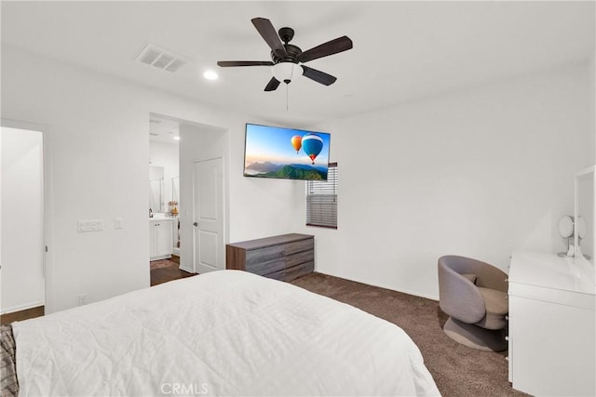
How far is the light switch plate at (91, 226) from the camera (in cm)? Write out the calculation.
Edges: (77, 226), (103, 224)
True size: about 26.8 cm
Size in pixels = sqrt((103 - 77)^2 + (226 - 224)^2) = 26 px
Focal length: about 260 px
Depth = focal length * true size / size in pixels = 260 * 26.8 / 26 = 268.0 cm
